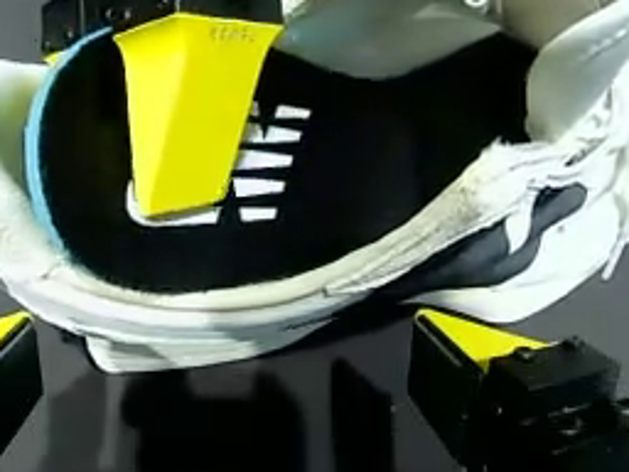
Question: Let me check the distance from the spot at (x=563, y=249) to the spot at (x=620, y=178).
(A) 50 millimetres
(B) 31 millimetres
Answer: (B) 31 millimetres

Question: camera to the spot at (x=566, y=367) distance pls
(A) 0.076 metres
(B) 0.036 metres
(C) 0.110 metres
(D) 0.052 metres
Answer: (A) 0.076 metres

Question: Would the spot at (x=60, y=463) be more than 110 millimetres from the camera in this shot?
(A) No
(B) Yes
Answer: (B) Yes

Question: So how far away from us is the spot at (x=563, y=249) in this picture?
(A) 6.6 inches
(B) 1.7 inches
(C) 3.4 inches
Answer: (A) 6.6 inches

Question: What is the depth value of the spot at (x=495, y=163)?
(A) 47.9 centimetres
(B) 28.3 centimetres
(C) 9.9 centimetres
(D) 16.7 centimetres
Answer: (C) 9.9 centimetres

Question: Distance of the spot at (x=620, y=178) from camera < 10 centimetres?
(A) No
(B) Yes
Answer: (A) No

